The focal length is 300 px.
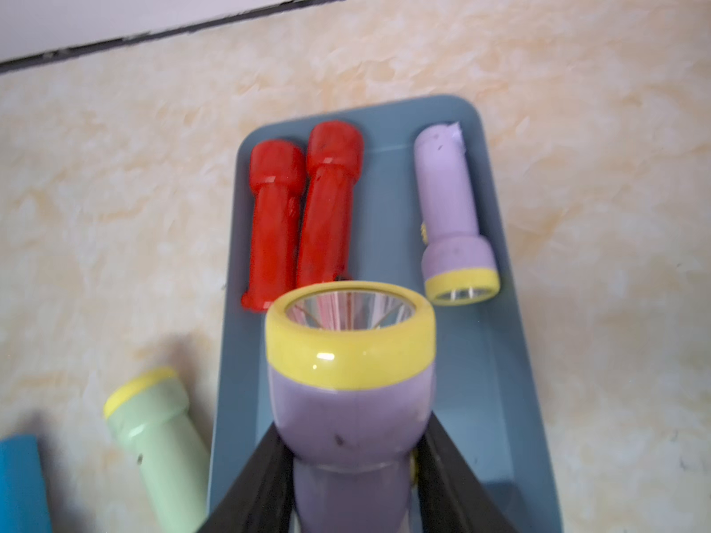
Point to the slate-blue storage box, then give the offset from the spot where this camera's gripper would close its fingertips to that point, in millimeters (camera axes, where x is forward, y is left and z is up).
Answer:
[507,369], offset (97, -97, -14)

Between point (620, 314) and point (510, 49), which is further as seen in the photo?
point (510, 49)

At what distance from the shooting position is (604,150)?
0.745 feet

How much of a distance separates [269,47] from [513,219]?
0.974ft

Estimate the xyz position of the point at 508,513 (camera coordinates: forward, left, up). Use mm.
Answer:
(180, -91, -136)

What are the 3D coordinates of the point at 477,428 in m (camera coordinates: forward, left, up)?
(0.196, -0.079, -0.098)

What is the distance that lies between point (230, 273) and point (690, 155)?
13.47 inches

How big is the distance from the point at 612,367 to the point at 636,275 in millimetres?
62

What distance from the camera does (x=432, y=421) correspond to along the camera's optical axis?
0.283ft

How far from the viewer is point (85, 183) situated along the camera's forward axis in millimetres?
309

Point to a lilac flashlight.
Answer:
[349,407]

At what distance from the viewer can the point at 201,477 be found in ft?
0.625

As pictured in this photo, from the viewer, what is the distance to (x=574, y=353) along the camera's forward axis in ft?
0.649

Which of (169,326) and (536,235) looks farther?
(169,326)

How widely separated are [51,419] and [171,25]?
0.413 metres

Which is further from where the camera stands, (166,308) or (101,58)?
(101,58)

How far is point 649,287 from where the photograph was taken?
0.655 feet

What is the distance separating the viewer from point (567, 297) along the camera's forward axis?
0.207 metres

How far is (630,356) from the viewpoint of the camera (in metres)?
0.192
